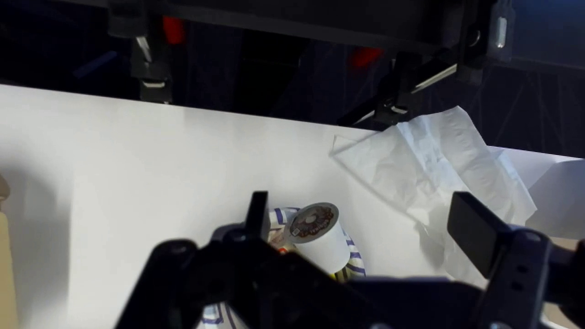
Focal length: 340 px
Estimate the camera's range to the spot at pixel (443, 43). 22 centimetres
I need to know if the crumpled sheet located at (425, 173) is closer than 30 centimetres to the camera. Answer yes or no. no
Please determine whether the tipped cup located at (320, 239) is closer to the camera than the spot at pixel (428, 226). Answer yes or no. yes
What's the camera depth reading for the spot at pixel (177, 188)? 32 centimetres
